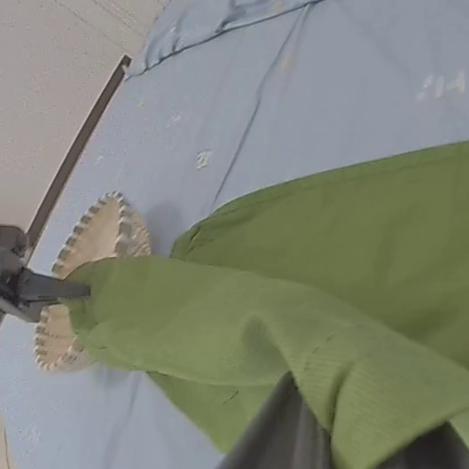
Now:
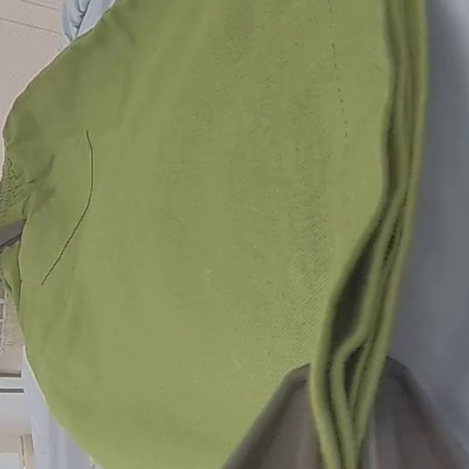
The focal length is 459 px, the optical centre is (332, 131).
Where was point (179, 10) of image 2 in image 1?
[467, 212]
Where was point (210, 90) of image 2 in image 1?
out of view
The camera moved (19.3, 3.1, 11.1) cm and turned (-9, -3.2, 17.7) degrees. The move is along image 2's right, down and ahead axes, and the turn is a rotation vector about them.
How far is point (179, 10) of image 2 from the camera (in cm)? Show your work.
Same point in image 1: (467, 212)
Lens distortion: too large to triangulate
Estimated depth ~ 20.7 cm
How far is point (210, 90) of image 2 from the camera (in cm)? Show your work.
Same point in image 1: out of view, so can't triangulate
Estimated depth ~ 14.4 cm
